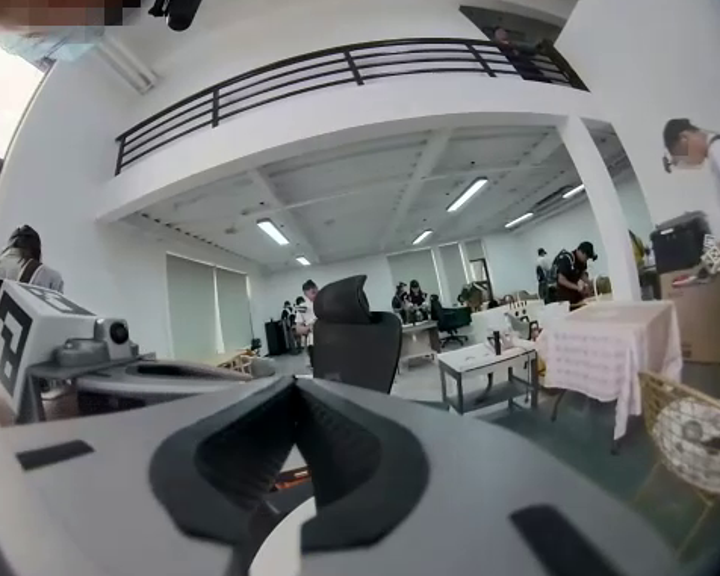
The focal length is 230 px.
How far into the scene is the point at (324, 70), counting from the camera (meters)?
1.79 meters
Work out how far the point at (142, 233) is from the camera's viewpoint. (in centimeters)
218 centimeters
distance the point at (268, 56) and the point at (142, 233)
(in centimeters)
288 centimeters
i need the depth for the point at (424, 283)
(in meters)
4.78 meters
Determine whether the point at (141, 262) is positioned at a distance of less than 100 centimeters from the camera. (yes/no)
no
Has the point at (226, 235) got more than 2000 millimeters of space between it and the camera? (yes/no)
yes
